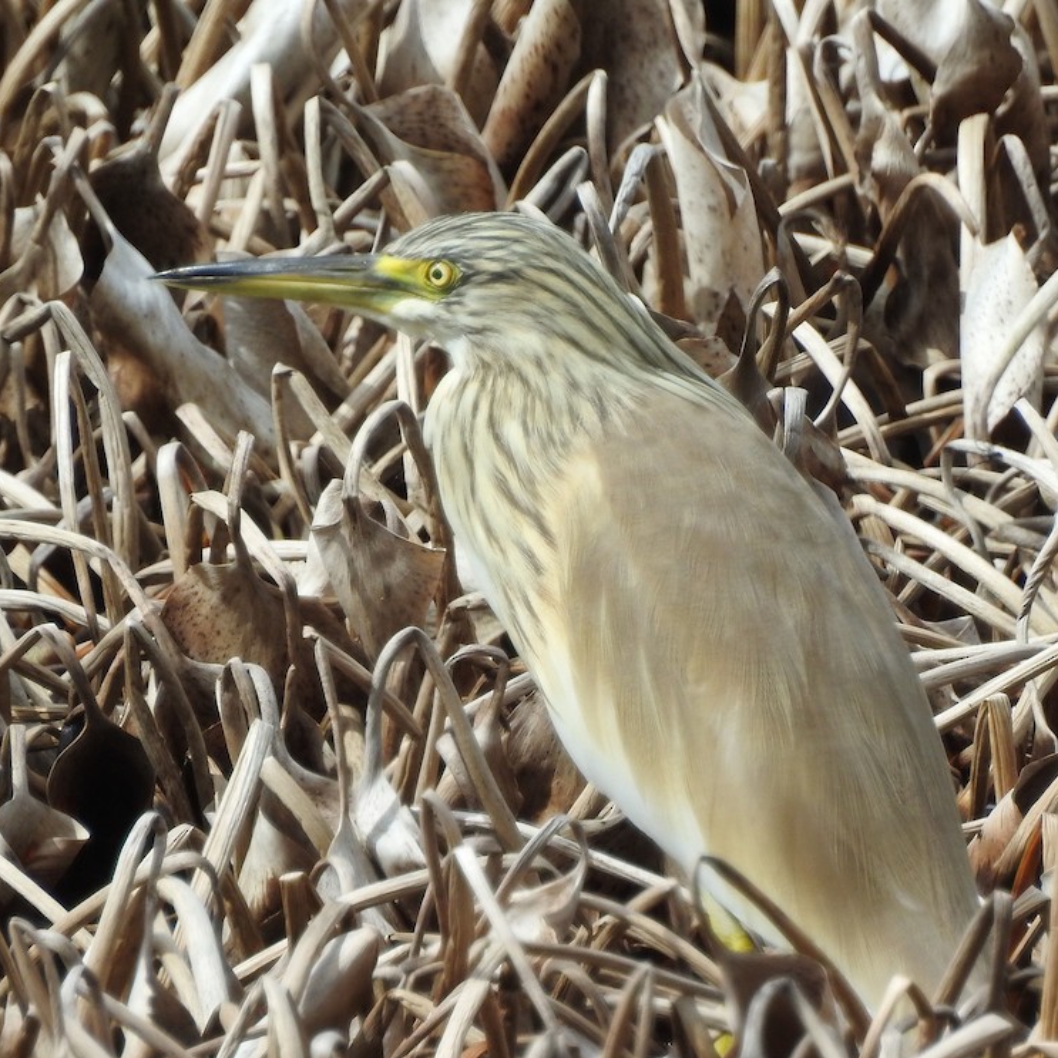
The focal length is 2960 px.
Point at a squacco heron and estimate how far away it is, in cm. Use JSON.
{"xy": [667, 590], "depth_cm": 83.1}
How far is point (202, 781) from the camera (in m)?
0.863
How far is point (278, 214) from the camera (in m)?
1.056
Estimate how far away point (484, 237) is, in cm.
92.1
